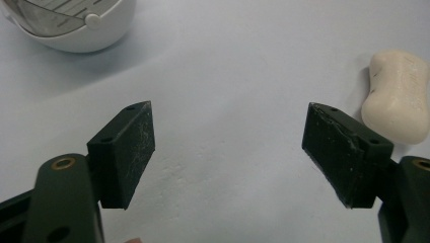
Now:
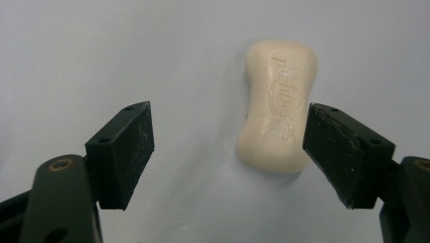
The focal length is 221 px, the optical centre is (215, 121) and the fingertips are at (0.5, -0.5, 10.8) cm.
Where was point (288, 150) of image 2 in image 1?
[417, 116]
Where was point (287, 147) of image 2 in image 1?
[417, 114]
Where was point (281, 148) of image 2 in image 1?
[412, 114]
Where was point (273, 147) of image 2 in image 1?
[405, 110]
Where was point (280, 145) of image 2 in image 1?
[411, 111]
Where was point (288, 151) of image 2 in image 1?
[417, 117]
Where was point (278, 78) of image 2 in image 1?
[408, 70]
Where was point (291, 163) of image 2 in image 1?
[420, 127]
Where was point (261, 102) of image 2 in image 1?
[395, 80]
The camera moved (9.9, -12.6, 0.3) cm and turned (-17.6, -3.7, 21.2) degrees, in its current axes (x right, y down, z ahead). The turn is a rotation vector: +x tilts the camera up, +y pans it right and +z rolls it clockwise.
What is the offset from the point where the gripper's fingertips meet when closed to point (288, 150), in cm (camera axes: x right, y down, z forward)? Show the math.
Same point in image 1: (417, 116)
Lens distortion: small
Corrected for the turn = (417, 116) rotated by (17.6, 3.7, -21.2) degrees = (439, -49)
Shift in y = -49 − 150 = -199 px
Pixels from centre = -49 − 121 = -170 px
Depth = (focal length × move down − pixels from centre × move ahead) ÷ shift = (221 × (-12.6) − (-170) × 0.3) ÷ (-199) = (-2784.6 − (-51)) ÷ (-199) = -2733.6 ÷ (-199) = 13.7 cm
Right of the camera = (x − centre x) × depth ÷ focal length = (288 − 215) × 13.7 ÷ 221 = 4.5 cm
Down from the camera = (y − centre y) × depth ÷ focal length = (150 − 121) × 13.7 ÷ 221 = 1.8 cm
Offset = (right, down, depth) − fingertips = (4.5, 1.8, 13.7) − (0.5, -0.5, 10.8) = (4.0, 2.3, 2.9) cm
Is that point where the fingertips would close? no
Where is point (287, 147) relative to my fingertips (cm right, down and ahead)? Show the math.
Same point in image 1: (417, 114)
Lens distortion: small
Corrected for the turn = (417, 114) rotated by (17.6, 3.7, -21.2) degrees = (439, -51)
Shift in y = -51 − 147 = -198 px
Pixels from centre = -51 − 121 = -172 px
Depth = (focal length × move down − pixels from centre × move ahead) ÷ shift = (221 × (-12.6) − (-172) × 0.3) ÷ (-198) = (-2784.6 − (-51.6)) ÷ (-198) = -2733 ÷ (-198) = 13.8 cm
Right of the camera = (x − centre x) × depth ÷ focal length = (287 − 215) × 13.8 ÷ 221 = 4.5 cm
Down from the camera = (y − centre y) × depth ÷ focal length = (147 − 121) × 13.8 ÷ 221 = 1.6 cm
Offset = (right, down, depth) − fingertips = (4.5, 1.6, 13.8) − (0.5, -0.5, 10.8) = (4.0, 2.1, 3.0) cm
Is that point where the fingertips would close? no
